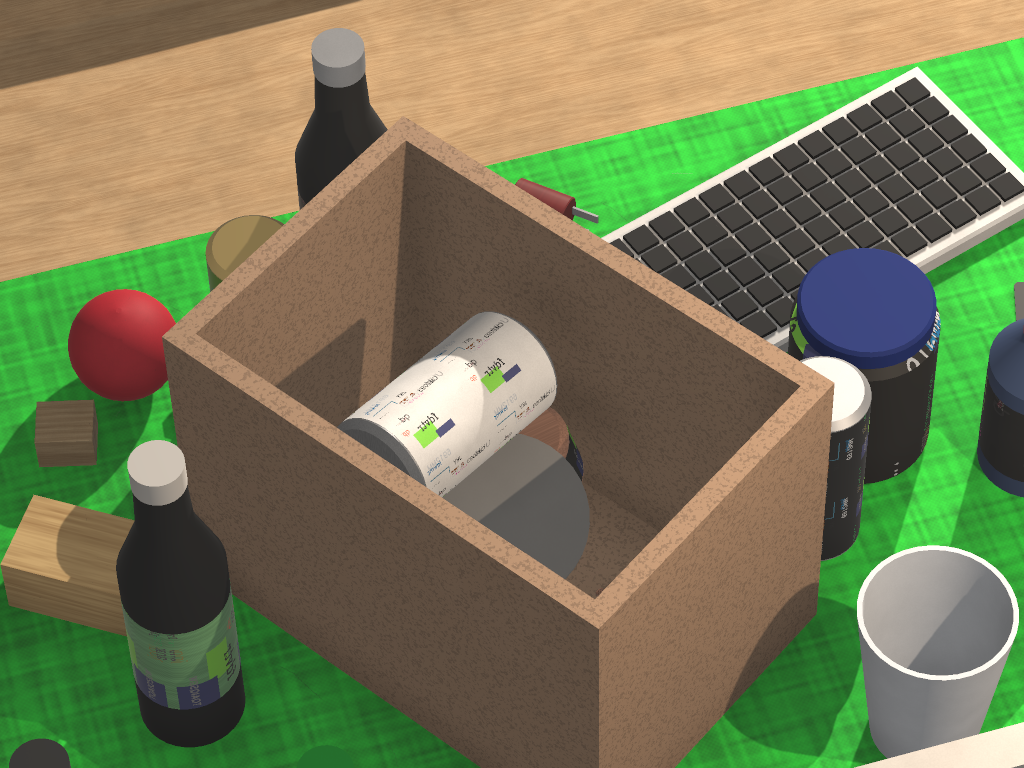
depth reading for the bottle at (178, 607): 2.11 m
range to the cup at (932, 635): 2.21 m
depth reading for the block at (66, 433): 2.33 m
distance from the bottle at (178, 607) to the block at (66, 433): 0.25 m
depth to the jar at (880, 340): 2.23 m
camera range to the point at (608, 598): 2.01 m
